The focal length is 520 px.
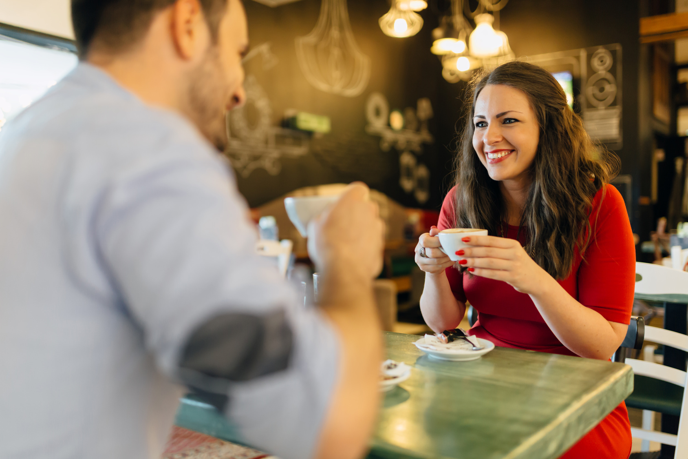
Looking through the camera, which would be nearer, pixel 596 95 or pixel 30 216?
pixel 30 216

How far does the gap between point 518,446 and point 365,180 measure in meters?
6.62

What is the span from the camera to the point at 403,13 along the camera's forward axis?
15.5ft

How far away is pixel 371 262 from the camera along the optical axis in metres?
0.63

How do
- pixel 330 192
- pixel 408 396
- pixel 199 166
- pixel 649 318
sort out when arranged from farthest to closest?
pixel 330 192 > pixel 649 318 > pixel 408 396 > pixel 199 166

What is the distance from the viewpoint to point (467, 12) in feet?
26.3

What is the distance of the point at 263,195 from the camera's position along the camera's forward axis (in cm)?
586

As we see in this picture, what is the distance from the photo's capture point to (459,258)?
1.26 meters

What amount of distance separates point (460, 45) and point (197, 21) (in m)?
4.89

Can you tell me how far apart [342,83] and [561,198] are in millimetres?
5661

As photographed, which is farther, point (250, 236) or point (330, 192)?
point (330, 192)

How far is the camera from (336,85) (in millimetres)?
6785

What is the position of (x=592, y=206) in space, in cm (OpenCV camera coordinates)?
(74, -7, 155)

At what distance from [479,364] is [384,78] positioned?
693cm

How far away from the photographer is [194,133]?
1.69 feet

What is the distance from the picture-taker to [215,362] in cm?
43

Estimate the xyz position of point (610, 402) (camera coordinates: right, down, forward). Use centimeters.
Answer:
(51, 33, 101)

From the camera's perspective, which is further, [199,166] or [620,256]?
[620,256]

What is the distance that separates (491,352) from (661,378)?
1.02m

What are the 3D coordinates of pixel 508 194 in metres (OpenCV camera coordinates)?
(0.55, -0.12, 1.76)

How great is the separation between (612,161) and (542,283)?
0.74 meters

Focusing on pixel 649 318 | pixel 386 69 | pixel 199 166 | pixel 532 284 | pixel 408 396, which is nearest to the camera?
pixel 199 166

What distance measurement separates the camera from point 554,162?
63.1 inches
